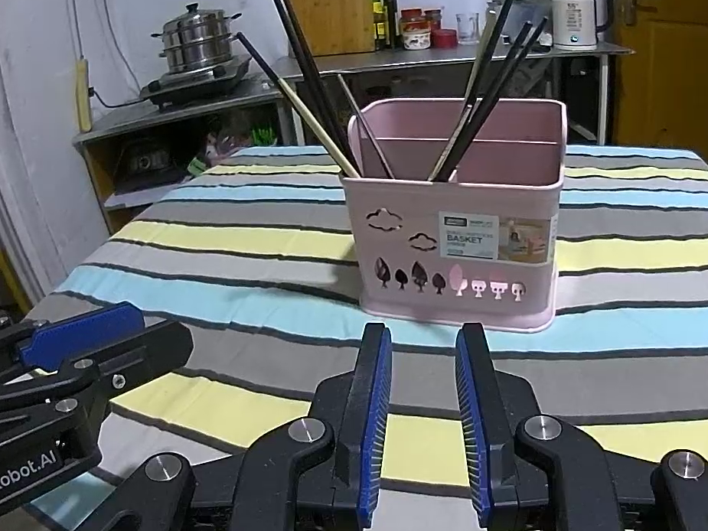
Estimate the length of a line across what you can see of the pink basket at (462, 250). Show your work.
Real span ~ 13.6 cm
Opposite edges: (347, 203), (557, 217)
Apparent span = sqrt((557 - 347)**2 + (217 - 203)**2) = 210 px
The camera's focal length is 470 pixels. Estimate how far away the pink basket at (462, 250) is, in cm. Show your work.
Depth = focal length * real span / apparent span = 470 * 13.6 / 210 = 30.4 cm
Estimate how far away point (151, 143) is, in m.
1.400
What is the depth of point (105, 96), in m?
1.382
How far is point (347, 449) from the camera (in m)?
0.075
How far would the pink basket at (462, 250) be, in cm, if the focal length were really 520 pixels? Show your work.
Depth = focal length * real span / apparent span = 520 * 13.6 / 210 = 33.7 cm
